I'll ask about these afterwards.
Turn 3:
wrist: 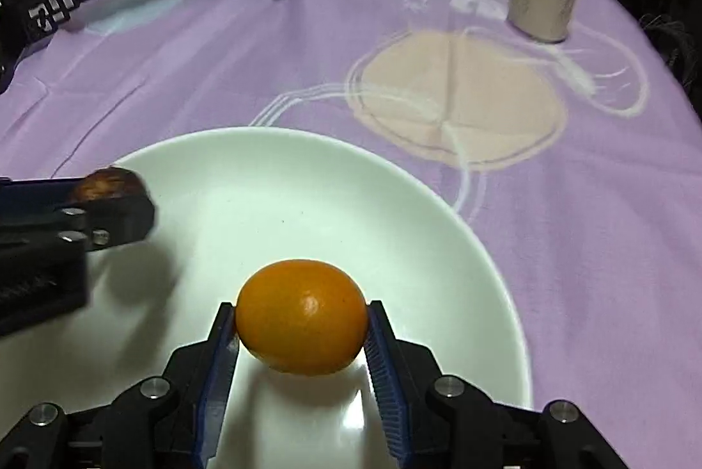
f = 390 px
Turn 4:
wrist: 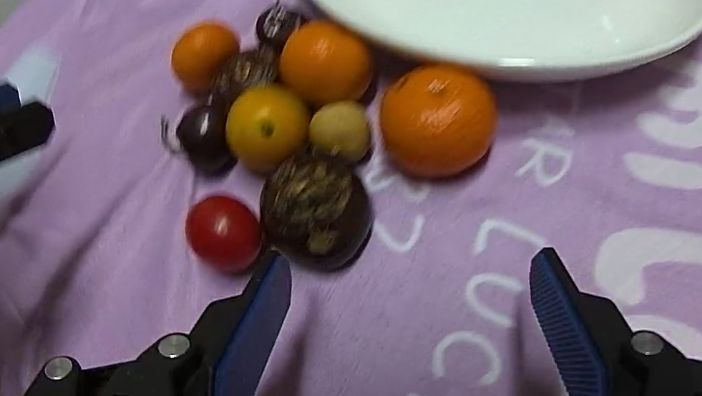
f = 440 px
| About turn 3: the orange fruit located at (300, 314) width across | 3.8 centimeters. |
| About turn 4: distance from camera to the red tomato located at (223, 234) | 14.5 centimeters. |
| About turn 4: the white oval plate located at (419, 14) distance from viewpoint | 22.4 centimeters. |
